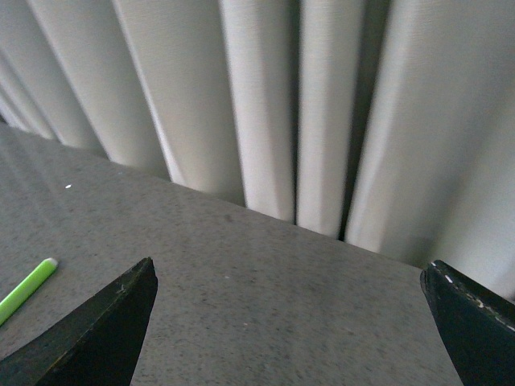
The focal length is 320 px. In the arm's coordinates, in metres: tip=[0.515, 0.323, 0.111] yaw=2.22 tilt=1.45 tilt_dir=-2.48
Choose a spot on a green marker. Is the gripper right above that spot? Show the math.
Green marker: at (30, 283)
Spot straight below the gripper: below the image
Gap right in the image ≈ -0.275 m
Gap up in the image ≈ 0.152 m
Image right, in the arm's axes = (cos(yaw), sin(yaw)) = (cos(2.22), sin(2.22)) = (-0.605, 0.797)
Image up, in the arm's axes = (-sin(yaw), cos(yaw)) = (-0.797, -0.605)
Move = gap right * image right + gap up * image up = -0.275 * (-0.605, 0.797) + 0.152 * (-0.797, -0.605) = (0.045, -0.311) m
New position = tip + move = (0.515, 0.323) + (0.045, -0.311) = (0.560, 0.012) m
Distance to move = sqrt(0.045^2 + (-0.311)^2) = 0.314 m
Lined up (within 0.02 m)? 0.314 >= 0.02, so no
